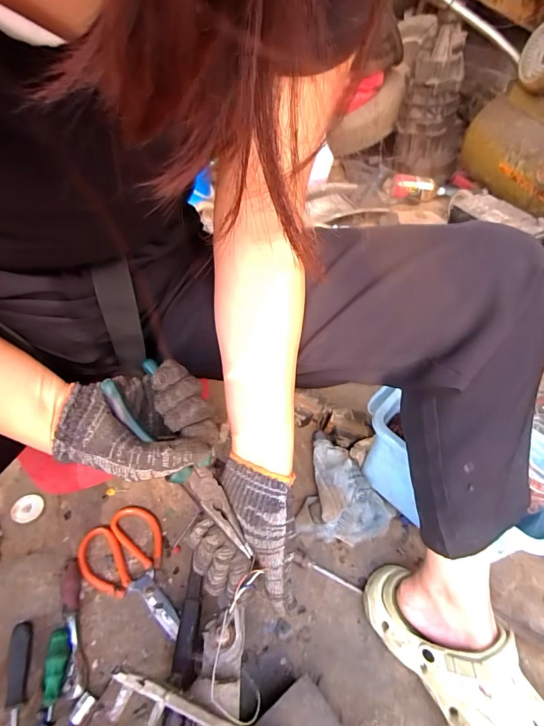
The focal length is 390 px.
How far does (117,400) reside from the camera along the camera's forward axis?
317 millimetres

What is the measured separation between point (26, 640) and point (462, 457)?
527 millimetres

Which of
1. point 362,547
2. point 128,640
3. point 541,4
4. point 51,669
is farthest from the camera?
point 541,4

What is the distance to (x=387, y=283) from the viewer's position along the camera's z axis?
0.33 meters

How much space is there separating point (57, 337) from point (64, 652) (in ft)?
1.22

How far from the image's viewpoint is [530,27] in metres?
1.45

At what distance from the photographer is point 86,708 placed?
0.42 m

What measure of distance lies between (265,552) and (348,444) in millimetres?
382

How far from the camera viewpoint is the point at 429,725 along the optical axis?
1.494ft

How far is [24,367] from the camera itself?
30.2 centimetres

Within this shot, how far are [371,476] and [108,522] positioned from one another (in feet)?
1.33

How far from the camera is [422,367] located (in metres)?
0.36

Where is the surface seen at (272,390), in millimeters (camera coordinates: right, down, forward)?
(0, 25, 350)

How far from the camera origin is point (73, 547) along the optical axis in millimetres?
528

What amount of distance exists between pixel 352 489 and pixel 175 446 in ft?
1.28

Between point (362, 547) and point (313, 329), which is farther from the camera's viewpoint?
point (362, 547)

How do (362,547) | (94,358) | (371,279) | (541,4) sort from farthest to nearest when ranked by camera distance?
(541,4) → (362,547) → (94,358) → (371,279)

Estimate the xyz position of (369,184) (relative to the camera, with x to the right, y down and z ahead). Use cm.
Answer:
(28.6, -52.3, 113.4)

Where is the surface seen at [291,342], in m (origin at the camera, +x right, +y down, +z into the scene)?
(0.018, -0.019, 0.356)

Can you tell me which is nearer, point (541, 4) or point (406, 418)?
point (406, 418)

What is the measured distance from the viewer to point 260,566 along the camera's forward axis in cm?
33.4

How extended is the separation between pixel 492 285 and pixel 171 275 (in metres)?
0.29

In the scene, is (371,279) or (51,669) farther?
(51,669)
